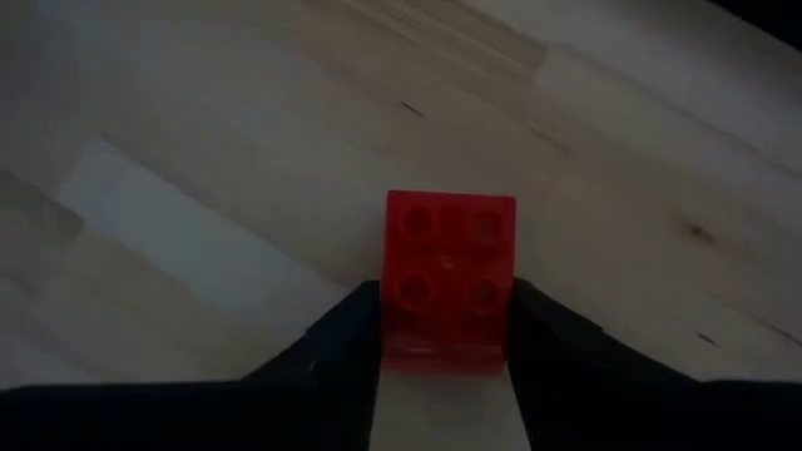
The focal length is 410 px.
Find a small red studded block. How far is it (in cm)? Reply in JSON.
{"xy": [449, 232], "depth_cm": 9.1}
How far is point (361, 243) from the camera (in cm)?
11.4
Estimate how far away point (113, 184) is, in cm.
11.7
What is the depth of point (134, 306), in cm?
11.4
